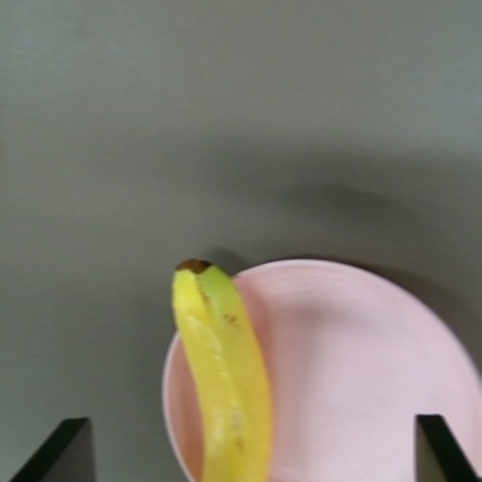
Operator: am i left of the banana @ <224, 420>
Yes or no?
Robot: no
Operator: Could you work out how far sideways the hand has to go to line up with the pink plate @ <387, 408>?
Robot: right by 7.0 cm
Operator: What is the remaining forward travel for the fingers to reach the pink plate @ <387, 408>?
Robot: 15.1 cm
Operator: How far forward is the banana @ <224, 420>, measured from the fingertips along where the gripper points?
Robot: 13.1 cm
